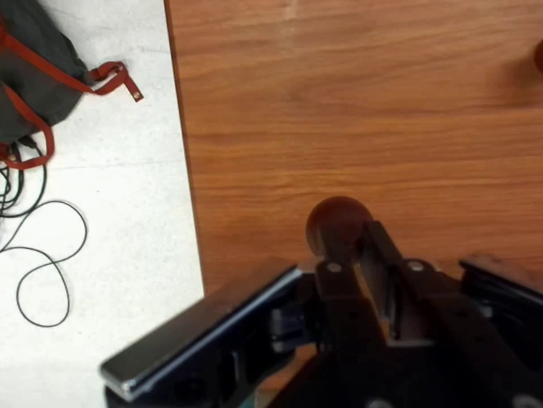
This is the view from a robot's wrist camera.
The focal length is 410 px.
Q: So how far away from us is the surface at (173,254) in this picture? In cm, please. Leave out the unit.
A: 113.8
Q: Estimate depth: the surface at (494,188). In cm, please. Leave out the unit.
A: 26.5
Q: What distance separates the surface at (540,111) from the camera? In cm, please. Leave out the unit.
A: 24.9
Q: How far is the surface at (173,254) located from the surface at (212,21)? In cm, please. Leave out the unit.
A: 94.2
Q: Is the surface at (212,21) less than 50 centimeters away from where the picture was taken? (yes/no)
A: yes
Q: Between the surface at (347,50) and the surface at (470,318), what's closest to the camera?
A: surface at (470,318)
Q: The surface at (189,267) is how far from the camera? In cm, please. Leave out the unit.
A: 114.3
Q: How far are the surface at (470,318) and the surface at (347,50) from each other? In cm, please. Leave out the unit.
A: 20.0
